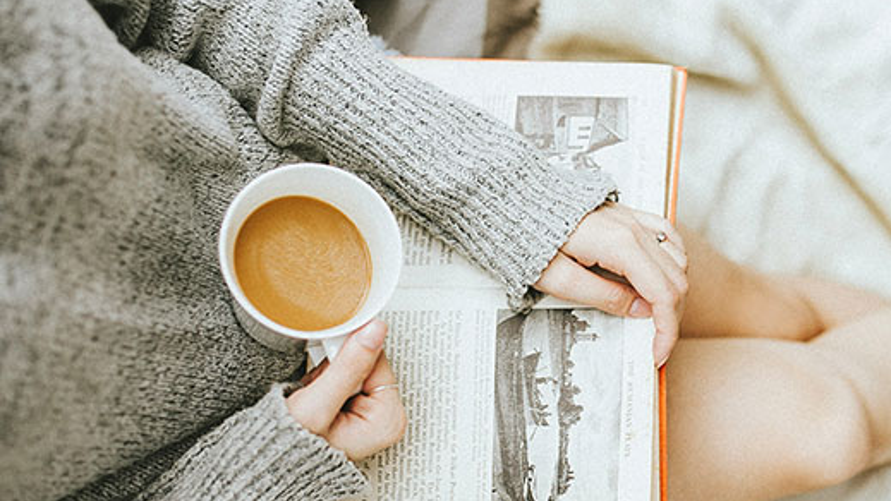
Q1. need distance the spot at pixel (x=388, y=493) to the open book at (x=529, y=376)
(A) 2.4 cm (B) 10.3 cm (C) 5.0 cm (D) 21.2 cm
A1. B

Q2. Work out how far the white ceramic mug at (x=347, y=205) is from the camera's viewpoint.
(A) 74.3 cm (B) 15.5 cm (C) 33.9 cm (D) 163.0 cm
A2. A

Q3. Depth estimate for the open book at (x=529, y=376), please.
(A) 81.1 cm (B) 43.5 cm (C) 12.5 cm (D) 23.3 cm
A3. A

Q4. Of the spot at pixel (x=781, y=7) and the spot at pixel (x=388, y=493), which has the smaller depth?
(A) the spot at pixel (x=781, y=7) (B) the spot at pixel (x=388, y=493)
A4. B

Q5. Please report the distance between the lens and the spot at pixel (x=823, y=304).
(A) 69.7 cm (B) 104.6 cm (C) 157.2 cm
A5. B

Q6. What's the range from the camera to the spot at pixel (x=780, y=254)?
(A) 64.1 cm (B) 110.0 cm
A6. B

